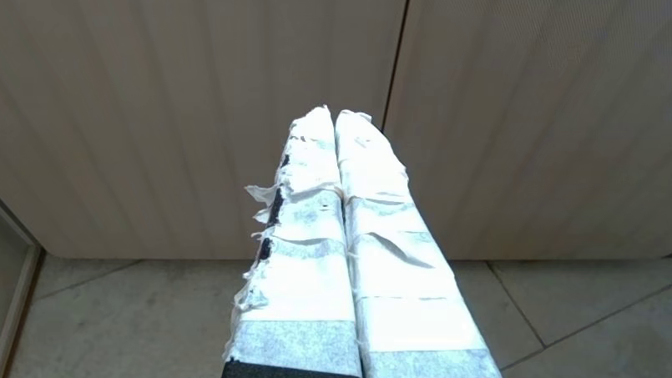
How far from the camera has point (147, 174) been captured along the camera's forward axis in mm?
557

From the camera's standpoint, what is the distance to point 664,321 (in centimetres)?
80.1

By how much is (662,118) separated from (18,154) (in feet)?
2.013

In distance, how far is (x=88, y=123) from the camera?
47.9cm

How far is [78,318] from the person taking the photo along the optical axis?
0.744 m

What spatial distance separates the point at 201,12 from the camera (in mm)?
376

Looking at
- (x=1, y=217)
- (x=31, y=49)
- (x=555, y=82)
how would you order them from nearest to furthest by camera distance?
(x=31, y=49), (x=555, y=82), (x=1, y=217)

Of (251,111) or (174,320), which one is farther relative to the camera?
(174,320)

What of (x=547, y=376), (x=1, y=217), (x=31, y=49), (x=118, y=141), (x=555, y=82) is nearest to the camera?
(x=31, y=49)

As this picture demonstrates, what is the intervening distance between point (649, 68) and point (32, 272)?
78.2 cm

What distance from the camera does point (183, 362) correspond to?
0.724 m

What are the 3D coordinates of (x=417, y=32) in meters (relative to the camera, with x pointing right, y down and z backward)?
(0.060, -0.117, -0.404)

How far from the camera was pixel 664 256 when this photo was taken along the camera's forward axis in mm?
787

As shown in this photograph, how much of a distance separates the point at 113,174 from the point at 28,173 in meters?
0.092

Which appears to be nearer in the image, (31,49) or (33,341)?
(31,49)

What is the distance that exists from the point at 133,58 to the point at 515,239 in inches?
20.84

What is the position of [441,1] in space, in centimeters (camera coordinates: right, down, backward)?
(7.3, -13.1, -38.0)

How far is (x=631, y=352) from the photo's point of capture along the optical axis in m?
0.774

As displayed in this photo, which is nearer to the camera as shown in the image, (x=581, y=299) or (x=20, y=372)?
(x=20, y=372)

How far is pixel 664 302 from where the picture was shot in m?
0.817

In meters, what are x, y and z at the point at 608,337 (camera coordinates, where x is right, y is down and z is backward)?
(0.370, 0.202, -0.782)

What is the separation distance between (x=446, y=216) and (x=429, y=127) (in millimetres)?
186

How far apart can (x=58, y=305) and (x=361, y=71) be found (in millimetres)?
583
